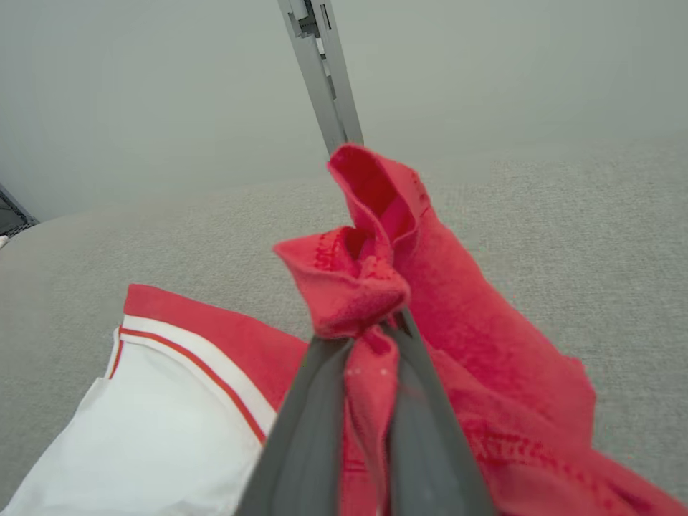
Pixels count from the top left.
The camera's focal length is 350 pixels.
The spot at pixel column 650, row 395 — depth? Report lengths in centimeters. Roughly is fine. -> about 15 centimeters
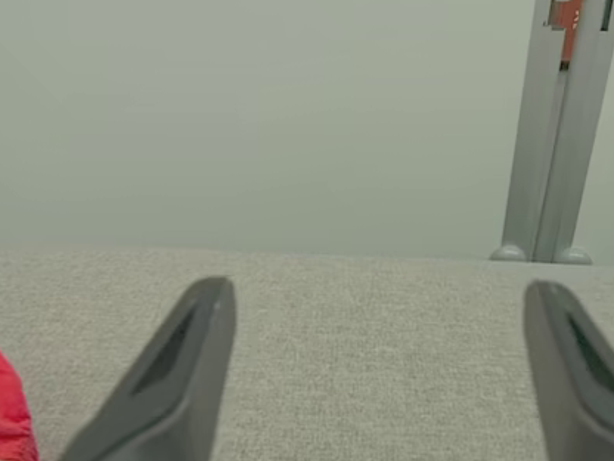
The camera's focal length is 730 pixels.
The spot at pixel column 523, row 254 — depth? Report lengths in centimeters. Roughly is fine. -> about 75 centimeters
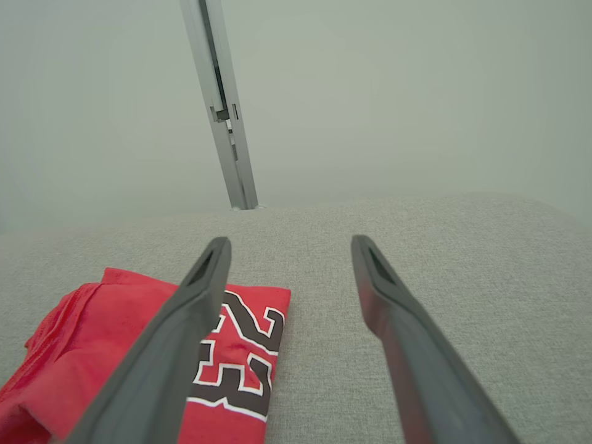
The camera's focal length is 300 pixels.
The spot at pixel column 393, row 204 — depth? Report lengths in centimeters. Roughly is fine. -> about 46 centimeters
